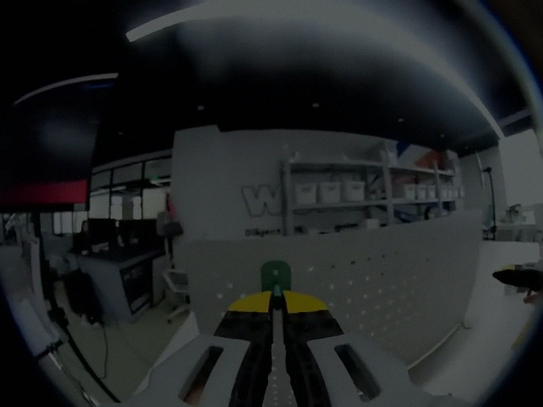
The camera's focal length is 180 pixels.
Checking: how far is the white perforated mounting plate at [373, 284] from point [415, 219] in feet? ~12.6 feet
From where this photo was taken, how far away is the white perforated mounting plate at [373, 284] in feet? ~0.6 feet
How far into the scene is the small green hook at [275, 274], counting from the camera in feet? ~0.5 feet
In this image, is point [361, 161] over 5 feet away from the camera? Yes
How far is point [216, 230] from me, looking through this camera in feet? ~8.1 feet
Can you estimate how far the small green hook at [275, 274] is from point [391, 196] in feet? ~8.9 feet
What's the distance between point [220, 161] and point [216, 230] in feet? ~3.3 feet
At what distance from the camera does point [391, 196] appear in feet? ~7.3 feet
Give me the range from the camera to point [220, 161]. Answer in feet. ~8.3 feet
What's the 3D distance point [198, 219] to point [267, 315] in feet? ~8.5 feet
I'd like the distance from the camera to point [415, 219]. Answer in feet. ~9.4 feet
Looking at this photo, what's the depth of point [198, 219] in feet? ~8.0 feet
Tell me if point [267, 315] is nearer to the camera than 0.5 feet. Yes
